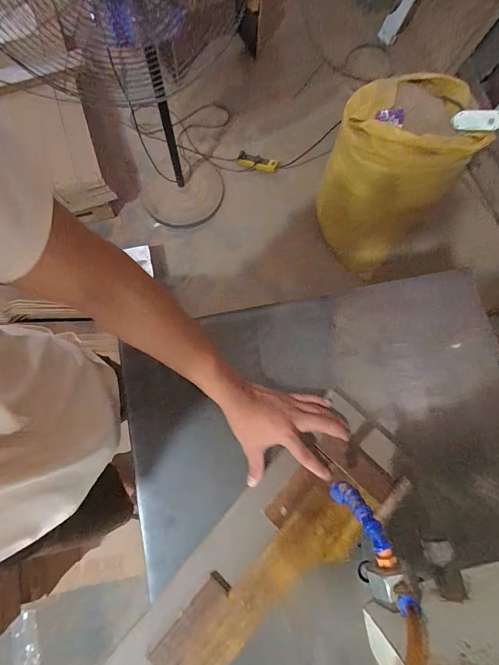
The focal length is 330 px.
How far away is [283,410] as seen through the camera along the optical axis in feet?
1.457

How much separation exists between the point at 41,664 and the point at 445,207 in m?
2.724

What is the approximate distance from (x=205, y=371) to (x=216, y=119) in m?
1.738

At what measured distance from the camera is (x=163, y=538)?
440mm

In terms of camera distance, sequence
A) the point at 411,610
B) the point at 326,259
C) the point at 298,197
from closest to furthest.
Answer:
the point at 411,610
the point at 326,259
the point at 298,197

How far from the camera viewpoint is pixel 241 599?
412mm

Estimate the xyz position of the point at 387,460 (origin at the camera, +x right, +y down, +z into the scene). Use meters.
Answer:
(0.190, 0.178, 0.475)

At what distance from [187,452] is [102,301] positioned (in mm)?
258

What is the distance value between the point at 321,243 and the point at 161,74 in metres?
0.886

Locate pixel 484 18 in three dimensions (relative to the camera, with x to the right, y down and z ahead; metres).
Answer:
(1.114, -1.503, 1.610)

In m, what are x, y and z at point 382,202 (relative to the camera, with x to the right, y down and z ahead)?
(0.476, -0.476, 1.214)

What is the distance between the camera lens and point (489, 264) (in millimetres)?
1680

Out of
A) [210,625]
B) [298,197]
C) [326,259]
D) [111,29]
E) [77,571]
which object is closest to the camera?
[210,625]

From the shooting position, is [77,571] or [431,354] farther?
[77,571]

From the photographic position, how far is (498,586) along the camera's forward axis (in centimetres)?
26.6

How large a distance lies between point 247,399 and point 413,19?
2.212m

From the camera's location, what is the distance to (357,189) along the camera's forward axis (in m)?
1.186

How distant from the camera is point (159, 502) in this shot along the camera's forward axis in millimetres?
448

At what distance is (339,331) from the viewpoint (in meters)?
0.525

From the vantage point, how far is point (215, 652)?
0.397 m

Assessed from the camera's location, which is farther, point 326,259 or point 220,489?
point 326,259

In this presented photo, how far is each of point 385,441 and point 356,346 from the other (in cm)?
14.2

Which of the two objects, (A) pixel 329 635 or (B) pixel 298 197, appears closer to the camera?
(A) pixel 329 635
